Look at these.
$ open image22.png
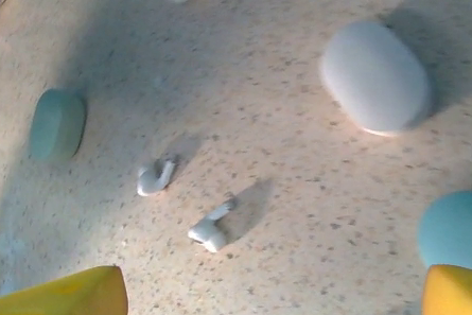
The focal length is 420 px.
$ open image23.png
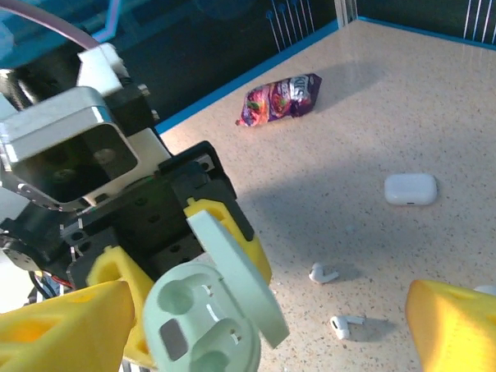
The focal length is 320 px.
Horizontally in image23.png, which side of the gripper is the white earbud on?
right
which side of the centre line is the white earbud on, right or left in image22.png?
left
